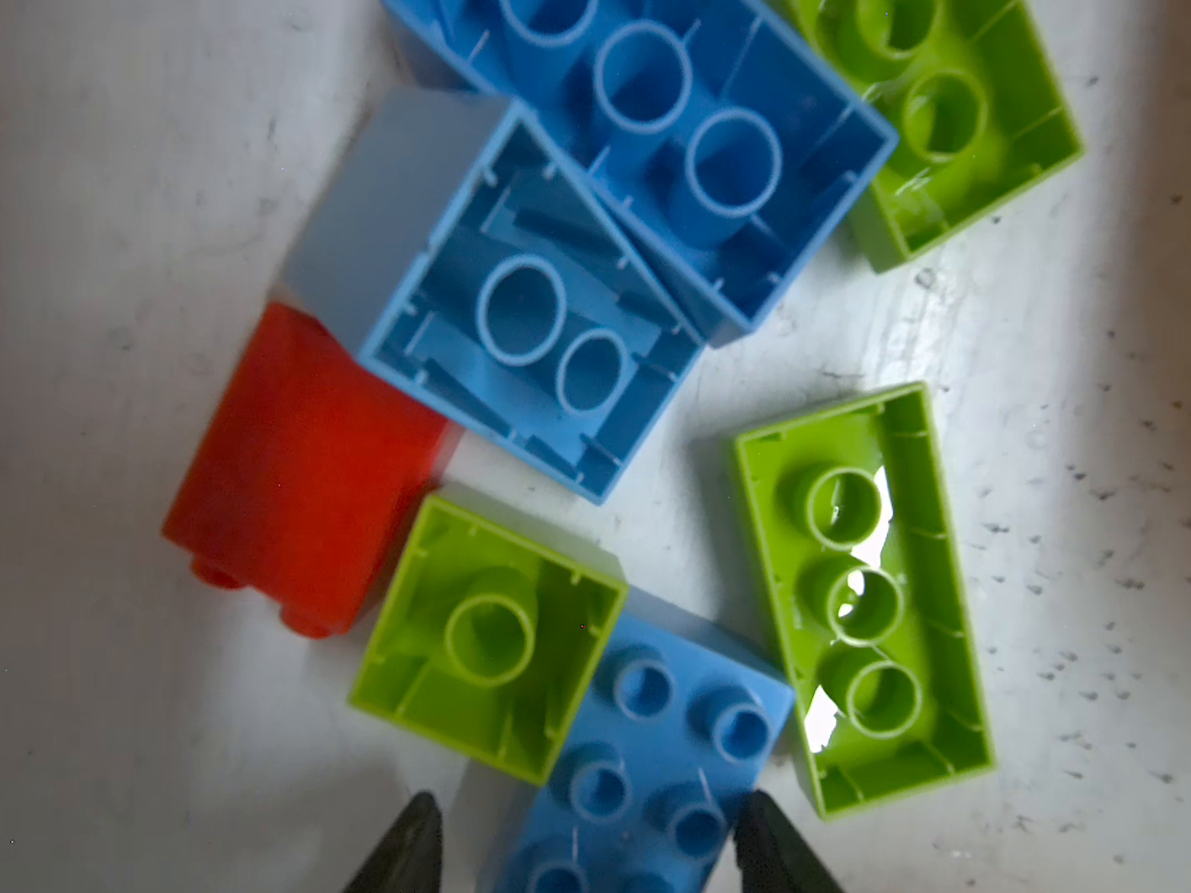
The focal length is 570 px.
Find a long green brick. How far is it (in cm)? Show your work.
Location: (836, 471)
Edge pixels: (824, 408), (913, 791)
Size in pixels = √((913 − 824)² + (791 − 408)²) = 393 px
Physical size ≈ 6.3 cm
Distance = focal length × physical size ÷ size in pixels = 570 × 6.3 ÷ 393 = 9.1 cm
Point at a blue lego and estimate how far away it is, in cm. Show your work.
Location: (600, 868)
Edge pixels: (545, 786), (713, 867)
Size in pixels = √((713 − 545)² + (867 − 786)²) = 187 px
Physical size ≈ 2.8 cm
Distance = focal length × physical size ÷ size in pixels = 570 × 2.8 ÷ 187 = 8.5 cm
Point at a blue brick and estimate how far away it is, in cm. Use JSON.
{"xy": [628, 71], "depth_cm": 8.0}
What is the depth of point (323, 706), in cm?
10.4
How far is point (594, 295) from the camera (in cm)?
9.2
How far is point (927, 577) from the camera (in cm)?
9.6
